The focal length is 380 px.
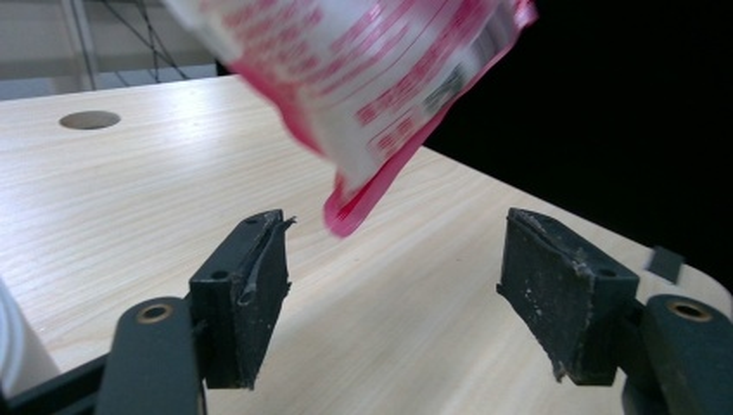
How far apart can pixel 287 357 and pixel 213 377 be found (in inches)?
4.72

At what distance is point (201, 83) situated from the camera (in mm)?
498

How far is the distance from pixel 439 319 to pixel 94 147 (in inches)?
12.54

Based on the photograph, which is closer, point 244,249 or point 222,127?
point 244,249

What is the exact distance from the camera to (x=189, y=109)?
0.418 metres

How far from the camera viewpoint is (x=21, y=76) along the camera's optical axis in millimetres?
1247

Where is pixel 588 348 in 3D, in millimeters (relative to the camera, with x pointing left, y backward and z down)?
(-43, -72, 27)

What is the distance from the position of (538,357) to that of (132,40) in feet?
5.593

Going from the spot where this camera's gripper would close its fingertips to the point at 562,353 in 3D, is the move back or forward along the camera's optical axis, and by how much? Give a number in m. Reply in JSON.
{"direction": "back", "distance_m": 0.035}

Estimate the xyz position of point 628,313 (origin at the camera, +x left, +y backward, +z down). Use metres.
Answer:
(-0.049, -0.070, 0.020)

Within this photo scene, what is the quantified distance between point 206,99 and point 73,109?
0.132m

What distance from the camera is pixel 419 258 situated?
264 mm

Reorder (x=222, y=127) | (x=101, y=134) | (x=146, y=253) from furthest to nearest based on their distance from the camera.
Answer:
(x=222, y=127) > (x=101, y=134) > (x=146, y=253)

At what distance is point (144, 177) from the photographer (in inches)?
11.62

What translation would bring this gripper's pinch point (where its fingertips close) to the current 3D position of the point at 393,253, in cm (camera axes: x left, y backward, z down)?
(-0.9, -15.1, 2.5)

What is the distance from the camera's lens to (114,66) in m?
1.414

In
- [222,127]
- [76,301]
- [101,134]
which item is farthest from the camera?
[222,127]

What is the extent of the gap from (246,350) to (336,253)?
18.3 centimetres

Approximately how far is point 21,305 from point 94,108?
0.277 m

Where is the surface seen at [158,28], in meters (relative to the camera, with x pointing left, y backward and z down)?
(0.801, -1.431, -0.690)

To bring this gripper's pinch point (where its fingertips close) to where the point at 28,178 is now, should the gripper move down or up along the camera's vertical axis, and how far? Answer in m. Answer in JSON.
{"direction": "up", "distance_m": 0.029}

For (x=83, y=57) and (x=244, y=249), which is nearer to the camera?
(x=244, y=249)

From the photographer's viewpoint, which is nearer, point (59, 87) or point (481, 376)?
point (481, 376)

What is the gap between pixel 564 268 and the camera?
7.7 centimetres

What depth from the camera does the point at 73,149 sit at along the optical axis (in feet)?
1.027

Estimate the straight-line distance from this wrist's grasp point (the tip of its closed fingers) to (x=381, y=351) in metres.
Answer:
0.107

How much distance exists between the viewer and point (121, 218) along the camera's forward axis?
0.250m
